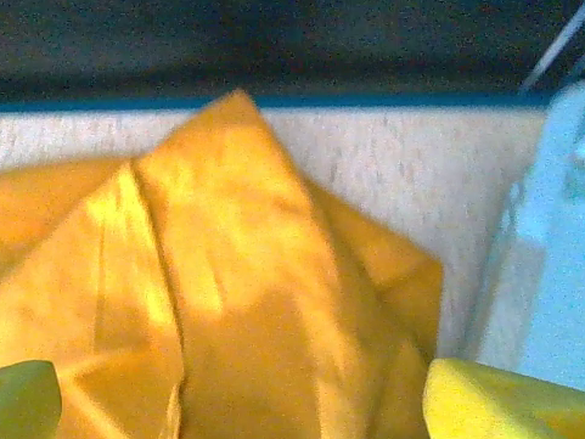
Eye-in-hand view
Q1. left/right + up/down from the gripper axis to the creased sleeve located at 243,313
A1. Right: 0.2cm / down: 6.6cm

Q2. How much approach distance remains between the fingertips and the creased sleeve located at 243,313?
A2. 10.4cm

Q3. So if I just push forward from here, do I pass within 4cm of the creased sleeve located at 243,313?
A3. No

